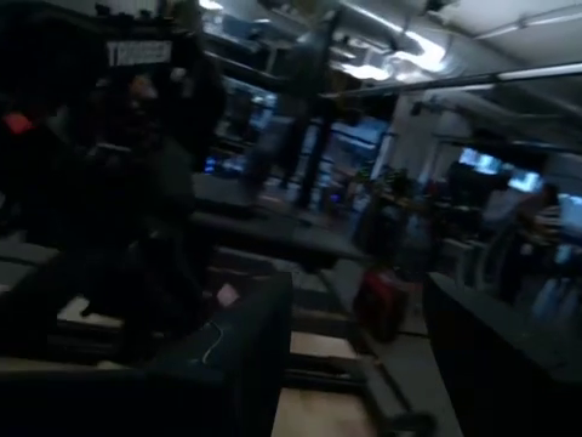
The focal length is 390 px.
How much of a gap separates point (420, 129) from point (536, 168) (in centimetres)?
148.4

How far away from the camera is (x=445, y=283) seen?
0.09m

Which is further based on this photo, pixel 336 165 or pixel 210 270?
pixel 336 165

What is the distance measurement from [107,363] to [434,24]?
4.70 m

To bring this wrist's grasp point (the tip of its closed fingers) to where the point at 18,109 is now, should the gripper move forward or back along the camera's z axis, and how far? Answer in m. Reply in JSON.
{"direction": "forward", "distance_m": 0.142}

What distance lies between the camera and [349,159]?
4994 millimetres

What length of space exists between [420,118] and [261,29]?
221.2 centimetres

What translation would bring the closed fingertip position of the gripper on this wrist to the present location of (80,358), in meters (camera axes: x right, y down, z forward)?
(-0.302, 0.170, 0.442)

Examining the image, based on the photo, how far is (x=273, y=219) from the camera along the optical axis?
1070 mm

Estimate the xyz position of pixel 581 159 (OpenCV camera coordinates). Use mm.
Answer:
(3348, -680, 4250)

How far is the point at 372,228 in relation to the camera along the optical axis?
4.79 metres

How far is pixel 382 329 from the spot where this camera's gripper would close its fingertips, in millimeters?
2796

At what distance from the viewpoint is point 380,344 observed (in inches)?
106.88

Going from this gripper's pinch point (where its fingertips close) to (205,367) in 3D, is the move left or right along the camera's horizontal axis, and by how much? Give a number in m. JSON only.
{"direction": "left", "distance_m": 0.032}

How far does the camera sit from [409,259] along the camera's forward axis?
4.48 meters

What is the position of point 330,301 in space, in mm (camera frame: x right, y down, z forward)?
(324, 674, 3180)

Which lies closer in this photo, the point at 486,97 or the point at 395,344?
the point at 395,344

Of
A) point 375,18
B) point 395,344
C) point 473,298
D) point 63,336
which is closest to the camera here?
point 473,298

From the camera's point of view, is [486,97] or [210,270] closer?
[210,270]

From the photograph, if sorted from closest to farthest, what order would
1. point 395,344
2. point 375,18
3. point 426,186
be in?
1. point 395,344
2. point 375,18
3. point 426,186

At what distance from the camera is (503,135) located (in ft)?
15.64

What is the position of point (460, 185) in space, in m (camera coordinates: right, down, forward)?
(1.995, -0.394, 4.489)

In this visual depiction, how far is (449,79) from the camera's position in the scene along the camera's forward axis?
4559 mm

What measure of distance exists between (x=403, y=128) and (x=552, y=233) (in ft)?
7.14

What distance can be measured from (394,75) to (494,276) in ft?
8.98

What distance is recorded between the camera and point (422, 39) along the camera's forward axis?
4.30 metres

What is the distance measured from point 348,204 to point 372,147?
80.3cm
